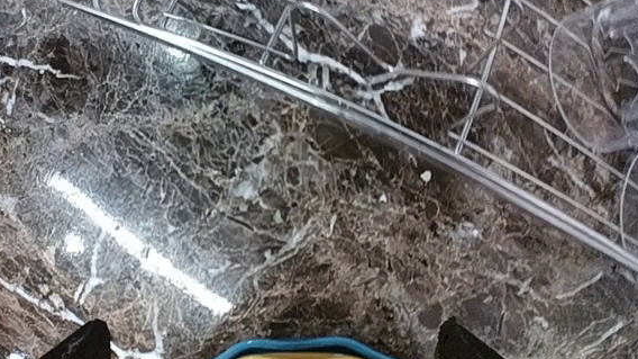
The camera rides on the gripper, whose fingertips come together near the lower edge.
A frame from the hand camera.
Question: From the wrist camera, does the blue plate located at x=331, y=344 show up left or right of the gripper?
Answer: Right

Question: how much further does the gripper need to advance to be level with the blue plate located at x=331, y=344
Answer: 6.2 centimeters

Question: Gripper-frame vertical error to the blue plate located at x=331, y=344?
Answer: Down by 8.3 centimeters

